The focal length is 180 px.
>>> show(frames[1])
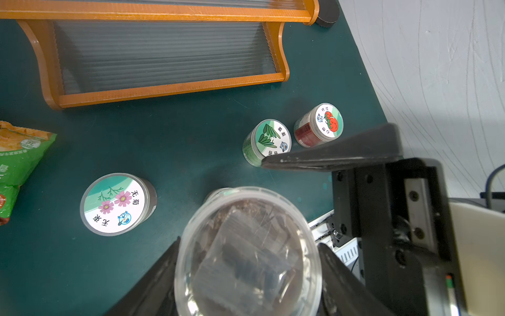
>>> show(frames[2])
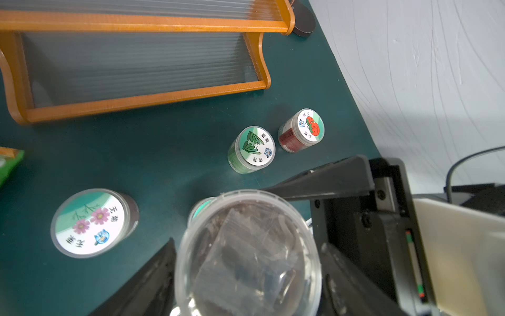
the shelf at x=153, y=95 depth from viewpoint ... 376 mm
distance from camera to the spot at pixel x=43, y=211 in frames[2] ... 288 mm
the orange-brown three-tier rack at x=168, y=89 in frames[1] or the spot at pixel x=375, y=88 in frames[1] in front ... the orange-brown three-tier rack at x=168, y=89 in frames[1]
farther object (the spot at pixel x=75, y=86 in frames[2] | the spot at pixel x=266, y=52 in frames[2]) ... the spot at pixel x=266, y=52 in frames[2]
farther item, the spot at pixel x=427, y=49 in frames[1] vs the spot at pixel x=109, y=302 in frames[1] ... the spot at pixel x=427, y=49 in frames[1]
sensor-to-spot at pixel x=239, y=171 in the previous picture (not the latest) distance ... 410 mm
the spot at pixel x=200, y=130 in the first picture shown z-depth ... 399 mm
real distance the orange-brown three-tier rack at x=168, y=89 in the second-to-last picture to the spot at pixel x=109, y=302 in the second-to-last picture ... 377 mm
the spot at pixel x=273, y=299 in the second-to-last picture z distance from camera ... 78 mm
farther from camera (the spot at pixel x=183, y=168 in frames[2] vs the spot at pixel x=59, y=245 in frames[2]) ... the spot at pixel x=183, y=168 in frames[2]
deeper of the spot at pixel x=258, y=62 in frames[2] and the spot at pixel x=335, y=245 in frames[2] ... the spot at pixel x=258, y=62 in frames[2]
